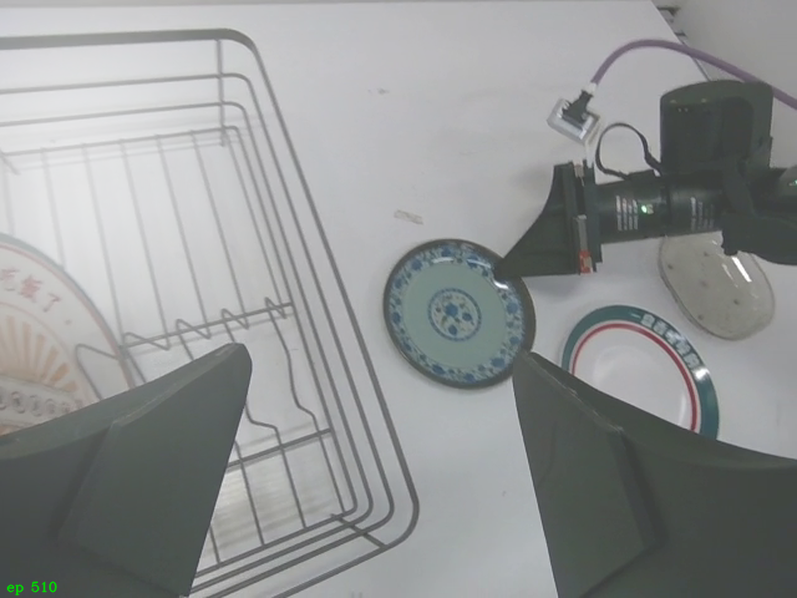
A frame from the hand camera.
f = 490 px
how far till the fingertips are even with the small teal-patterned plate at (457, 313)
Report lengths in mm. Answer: The small teal-patterned plate at (457, 313): 209 millimetres.
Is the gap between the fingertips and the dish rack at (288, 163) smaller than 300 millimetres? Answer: No.
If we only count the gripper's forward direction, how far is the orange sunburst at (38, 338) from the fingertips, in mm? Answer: It's 89 millimetres.
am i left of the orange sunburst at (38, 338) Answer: No.
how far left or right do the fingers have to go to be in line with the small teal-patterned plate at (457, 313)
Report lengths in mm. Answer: For the small teal-patterned plate at (457, 313): 61 millimetres to the right.
